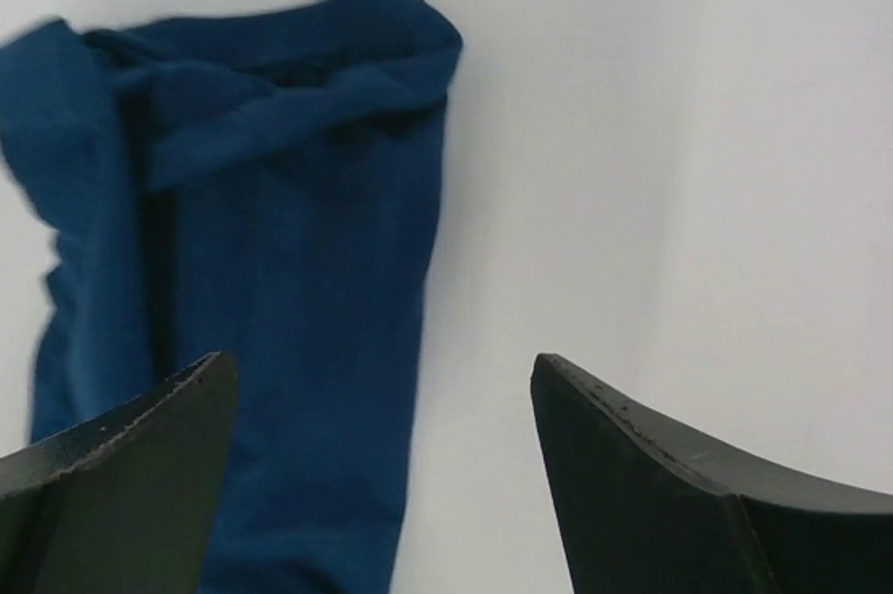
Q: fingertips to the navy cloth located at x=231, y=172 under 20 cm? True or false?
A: true
